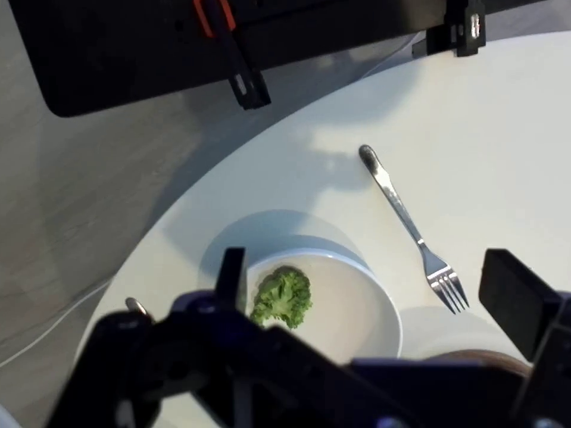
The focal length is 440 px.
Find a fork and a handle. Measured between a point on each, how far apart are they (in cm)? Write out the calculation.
Fork: at (442, 280), depth ~ 44.9 cm
Handle: at (368, 156), depth ~ 41.9 cm
Gap in the image plane ~ 14.8 cm
Depth gap = 44.9 - 41.9 = 3.0 cm
Straight-line distance = sqrt(gap in the image plane**2 + depth gap**2) = sqrt(14.8**2 + 3.0**2) = 15.1 cm
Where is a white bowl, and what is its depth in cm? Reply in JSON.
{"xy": [350, 328], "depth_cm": 46.3}
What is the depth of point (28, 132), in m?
1.198
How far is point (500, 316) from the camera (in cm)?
14.7
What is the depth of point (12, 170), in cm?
122.9
